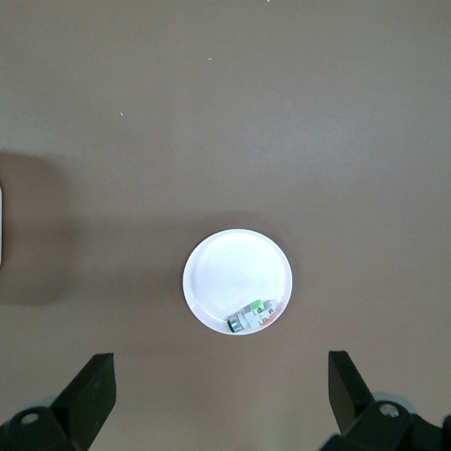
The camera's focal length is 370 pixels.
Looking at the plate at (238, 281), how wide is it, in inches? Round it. 7
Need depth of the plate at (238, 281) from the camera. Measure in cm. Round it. 63
